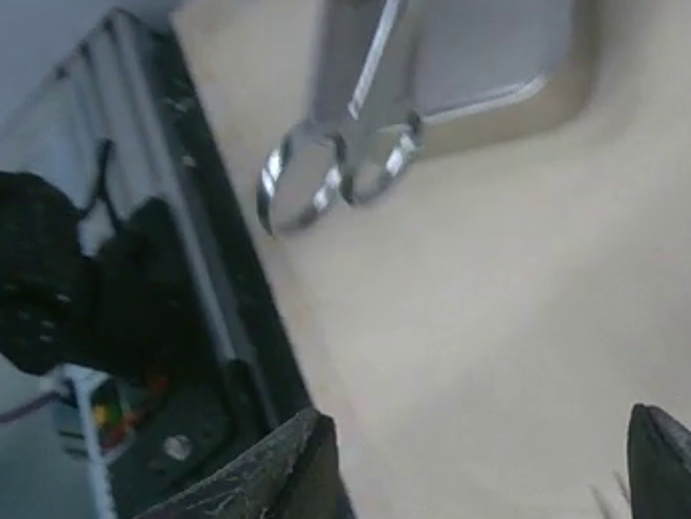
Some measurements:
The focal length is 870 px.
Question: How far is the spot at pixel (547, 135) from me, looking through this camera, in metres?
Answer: 0.428 m.

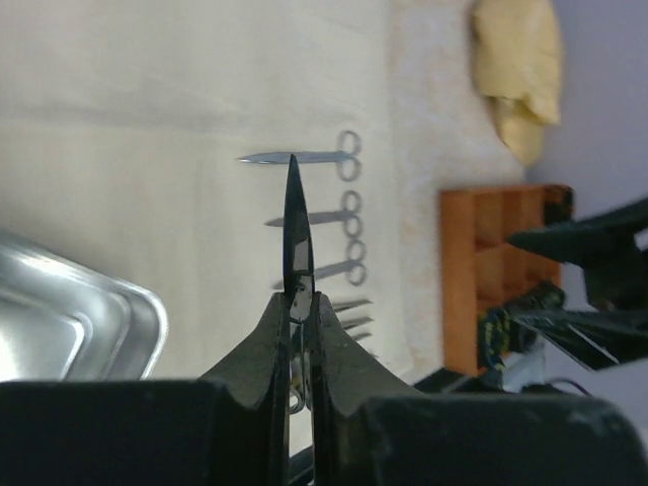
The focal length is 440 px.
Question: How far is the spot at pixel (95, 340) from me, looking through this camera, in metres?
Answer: 0.306 m.

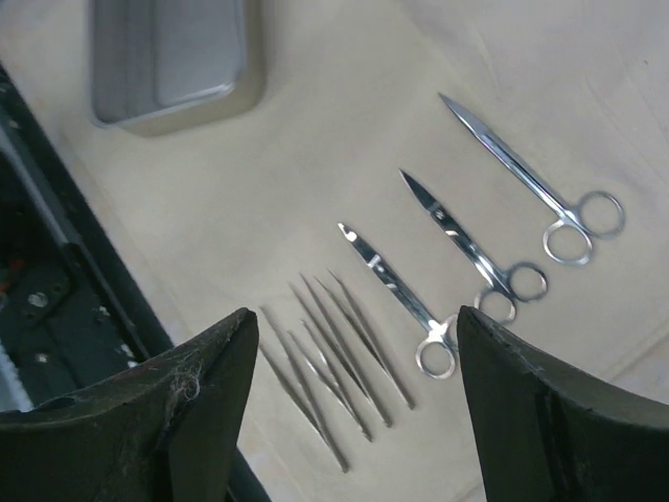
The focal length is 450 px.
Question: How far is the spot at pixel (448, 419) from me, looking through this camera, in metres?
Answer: 0.306 m.

